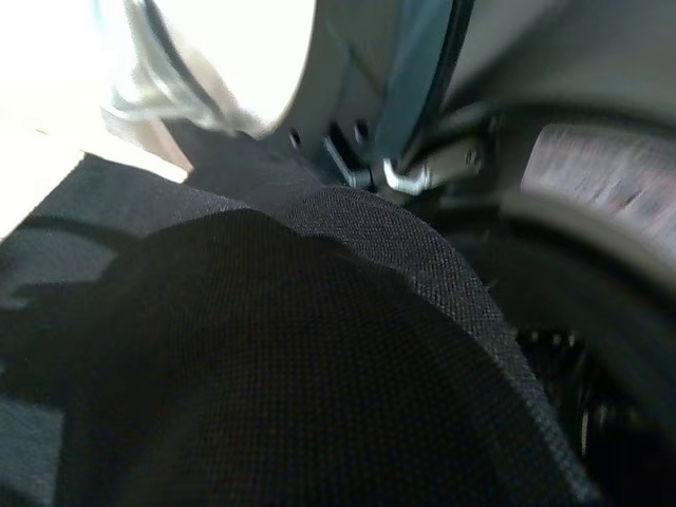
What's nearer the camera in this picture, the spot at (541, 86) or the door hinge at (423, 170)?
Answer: spot at (541, 86)
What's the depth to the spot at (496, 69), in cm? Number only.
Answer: 15.3
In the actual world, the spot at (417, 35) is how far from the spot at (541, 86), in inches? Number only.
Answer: 1.9
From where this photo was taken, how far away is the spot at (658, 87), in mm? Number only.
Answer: 100
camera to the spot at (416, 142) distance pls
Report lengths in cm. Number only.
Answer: 19.2
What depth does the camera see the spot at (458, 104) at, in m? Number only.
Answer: 0.172
